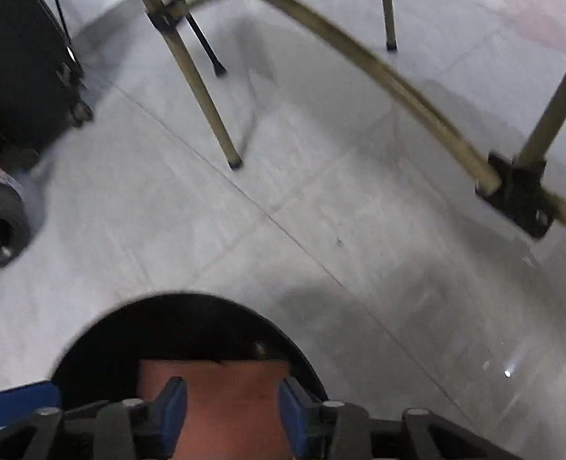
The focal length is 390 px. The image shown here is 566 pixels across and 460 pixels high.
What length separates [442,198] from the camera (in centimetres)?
54.2

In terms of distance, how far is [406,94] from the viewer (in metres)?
0.200

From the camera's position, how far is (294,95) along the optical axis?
0.714 metres

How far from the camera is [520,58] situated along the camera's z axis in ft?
2.185

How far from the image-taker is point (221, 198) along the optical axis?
0.625 m

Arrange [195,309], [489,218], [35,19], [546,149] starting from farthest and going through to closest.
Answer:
[35,19], [489,218], [195,309], [546,149]

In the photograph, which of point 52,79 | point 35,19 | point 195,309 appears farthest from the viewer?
point 52,79

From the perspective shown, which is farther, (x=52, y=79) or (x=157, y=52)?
(x=157, y=52)

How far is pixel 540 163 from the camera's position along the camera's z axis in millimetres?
184

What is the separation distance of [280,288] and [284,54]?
0.534 metres

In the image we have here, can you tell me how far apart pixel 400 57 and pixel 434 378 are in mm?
606

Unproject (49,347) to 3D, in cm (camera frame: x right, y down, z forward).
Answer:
(-39.9, 19.2, 55.9)

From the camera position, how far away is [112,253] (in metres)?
0.624

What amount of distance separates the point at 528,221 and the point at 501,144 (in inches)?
18.58

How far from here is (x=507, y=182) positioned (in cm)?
18.5

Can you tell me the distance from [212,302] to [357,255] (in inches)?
12.78

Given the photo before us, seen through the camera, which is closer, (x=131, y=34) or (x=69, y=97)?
(x=69, y=97)

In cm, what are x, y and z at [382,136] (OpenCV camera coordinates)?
(16.6, -15.7, 62.1)

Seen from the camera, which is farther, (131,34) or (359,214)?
(131,34)

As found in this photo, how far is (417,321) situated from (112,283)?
1.544ft

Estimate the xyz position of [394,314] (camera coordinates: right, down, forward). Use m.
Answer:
(0.144, 0.103, 0.475)

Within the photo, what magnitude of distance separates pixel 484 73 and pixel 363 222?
439 millimetres

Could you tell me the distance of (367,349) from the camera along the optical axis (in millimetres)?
460
